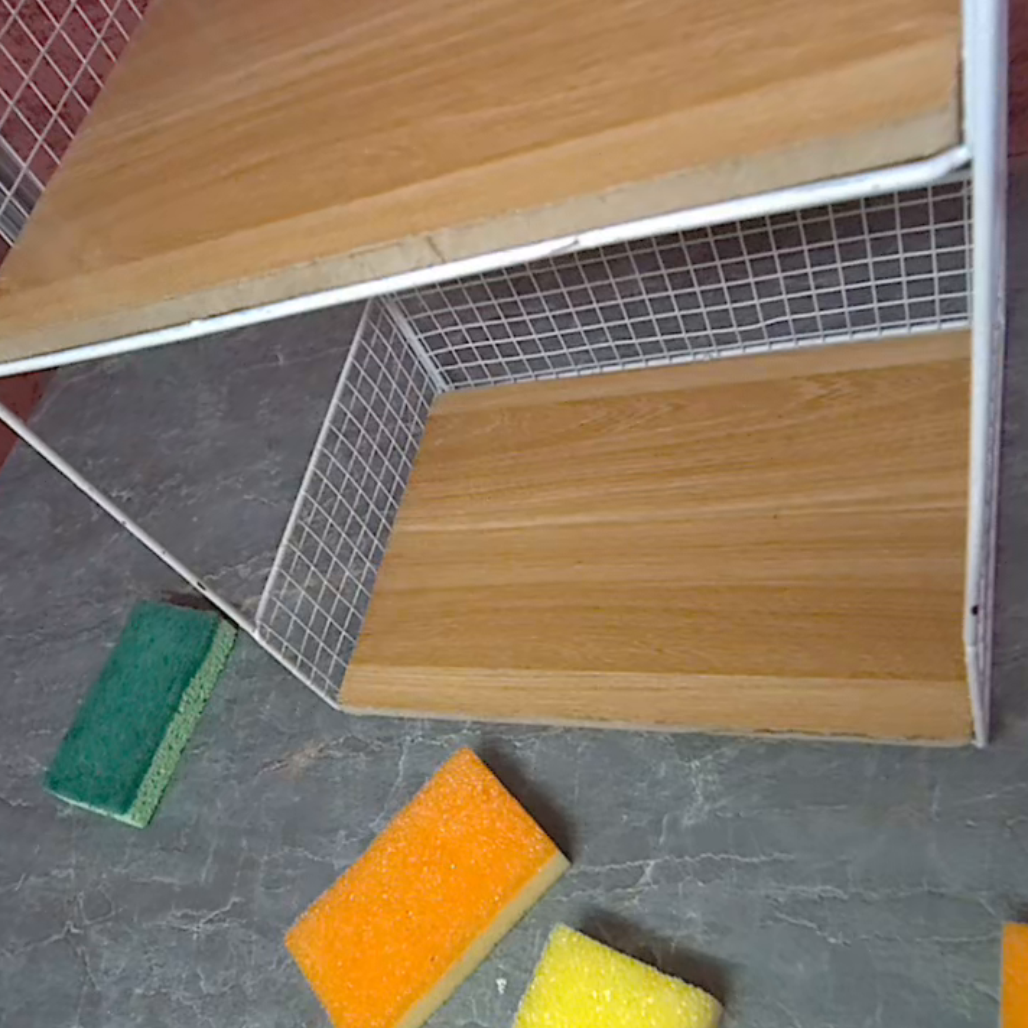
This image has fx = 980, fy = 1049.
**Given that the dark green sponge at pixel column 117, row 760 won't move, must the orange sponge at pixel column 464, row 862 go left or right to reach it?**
left

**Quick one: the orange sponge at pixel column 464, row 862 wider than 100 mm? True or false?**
false

